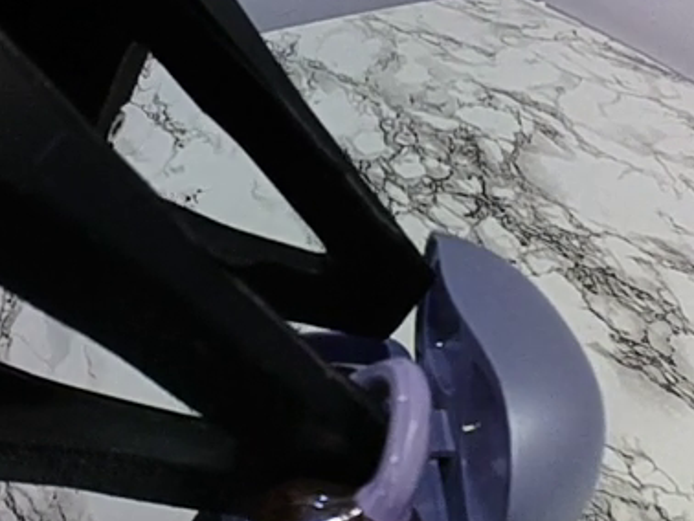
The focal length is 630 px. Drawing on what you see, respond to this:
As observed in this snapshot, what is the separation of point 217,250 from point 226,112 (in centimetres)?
2.4

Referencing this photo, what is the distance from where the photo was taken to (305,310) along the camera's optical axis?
0.333ft

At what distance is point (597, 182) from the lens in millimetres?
425

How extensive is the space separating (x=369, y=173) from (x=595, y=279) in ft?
0.558

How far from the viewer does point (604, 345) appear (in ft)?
1.035

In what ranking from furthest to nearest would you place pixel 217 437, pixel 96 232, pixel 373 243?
pixel 373 243
pixel 217 437
pixel 96 232

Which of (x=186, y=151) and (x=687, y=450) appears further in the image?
(x=186, y=151)

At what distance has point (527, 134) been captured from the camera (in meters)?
0.472

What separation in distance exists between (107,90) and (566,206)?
360 mm

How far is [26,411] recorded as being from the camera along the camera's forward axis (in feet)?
0.213

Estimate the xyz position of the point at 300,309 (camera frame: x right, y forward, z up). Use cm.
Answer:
(-0.7, 10.2, -0.8)

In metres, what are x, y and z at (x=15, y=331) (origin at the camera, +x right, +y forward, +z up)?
(-0.186, 0.324, -0.044)

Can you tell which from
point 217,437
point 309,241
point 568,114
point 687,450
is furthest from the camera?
point 568,114

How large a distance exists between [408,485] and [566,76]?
1.837ft

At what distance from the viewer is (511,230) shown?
0.388 metres

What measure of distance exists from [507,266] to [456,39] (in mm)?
574

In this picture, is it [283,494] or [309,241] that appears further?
[309,241]

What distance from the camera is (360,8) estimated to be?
0.746 m

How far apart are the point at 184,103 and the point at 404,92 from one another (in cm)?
18.9

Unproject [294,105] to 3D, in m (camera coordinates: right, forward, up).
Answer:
(-0.007, 0.088, 0.022)

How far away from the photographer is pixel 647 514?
243mm

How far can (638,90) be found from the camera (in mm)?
532

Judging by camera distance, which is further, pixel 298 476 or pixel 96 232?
pixel 298 476
